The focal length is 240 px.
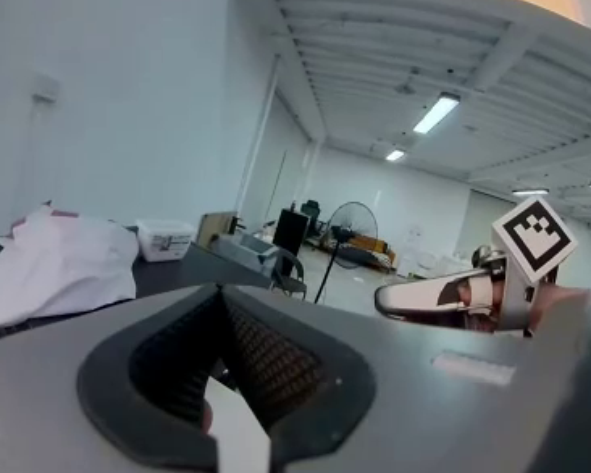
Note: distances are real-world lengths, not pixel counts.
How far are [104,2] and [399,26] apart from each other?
2.110 m

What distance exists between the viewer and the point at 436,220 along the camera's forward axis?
18.672 ft

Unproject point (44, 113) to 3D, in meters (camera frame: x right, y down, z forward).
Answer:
(-0.826, -0.369, 0.454)

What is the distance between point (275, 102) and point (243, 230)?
5.806 feet

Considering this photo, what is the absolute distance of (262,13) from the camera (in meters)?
1.451

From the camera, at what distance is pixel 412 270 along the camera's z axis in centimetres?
594.3

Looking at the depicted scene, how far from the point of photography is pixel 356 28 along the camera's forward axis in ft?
5.514

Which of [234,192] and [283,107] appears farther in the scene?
[283,107]

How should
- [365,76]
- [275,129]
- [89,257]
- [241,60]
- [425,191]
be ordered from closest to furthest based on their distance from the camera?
[89,257], [241,60], [365,76], [275,129], [425,191]

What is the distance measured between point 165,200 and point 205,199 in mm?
478

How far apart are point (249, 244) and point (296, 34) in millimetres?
2164

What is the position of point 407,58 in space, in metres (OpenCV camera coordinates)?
(1.205, -1.589, 1.969)

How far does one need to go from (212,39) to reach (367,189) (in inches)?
200.57

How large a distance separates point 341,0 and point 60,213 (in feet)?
7.257

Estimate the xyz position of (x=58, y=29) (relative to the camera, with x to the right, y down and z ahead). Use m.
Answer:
(-0.742, -0.647, 0.345)

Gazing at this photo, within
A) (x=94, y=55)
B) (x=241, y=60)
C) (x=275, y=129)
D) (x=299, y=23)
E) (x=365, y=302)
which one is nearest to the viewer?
(x=94, y=55)

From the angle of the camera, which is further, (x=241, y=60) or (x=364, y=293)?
(x=364, y=293)

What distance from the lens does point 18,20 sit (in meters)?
0.209

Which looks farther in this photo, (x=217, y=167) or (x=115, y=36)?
(x=217, y=167)

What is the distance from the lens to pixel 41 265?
0.839 ft

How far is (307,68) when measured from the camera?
263.5cm

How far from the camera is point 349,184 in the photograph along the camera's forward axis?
5.749 meters

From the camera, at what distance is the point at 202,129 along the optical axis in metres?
1.386
